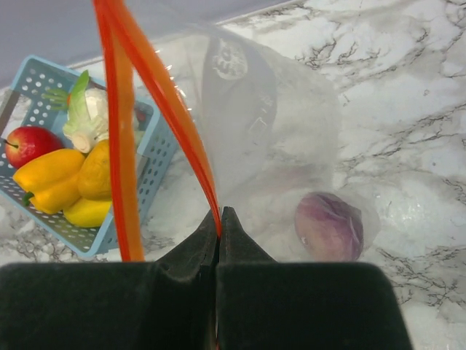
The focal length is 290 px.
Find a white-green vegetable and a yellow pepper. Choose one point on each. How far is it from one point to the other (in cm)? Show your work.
White-green vegetable: pixel (86, 117), depth ≈ 37.3 cm
Yellow pepper: pixel (50, 174), depth ≈ 34.7 cm
Gap across the image ≈ 8.1 cm
Depth gap = 37.3 − 34.7 = 2.6 cm
Distance = √(gap across the image² + depth gap²) = √(8.1² + 2.6²) = 8.5 cm
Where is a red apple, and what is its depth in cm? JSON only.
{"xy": [25, 143], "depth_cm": 44.0}
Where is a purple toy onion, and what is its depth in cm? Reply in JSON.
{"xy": [329, 227], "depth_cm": 26.9}
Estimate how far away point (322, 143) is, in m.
0.358
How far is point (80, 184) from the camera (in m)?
0.343
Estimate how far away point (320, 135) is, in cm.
36.0
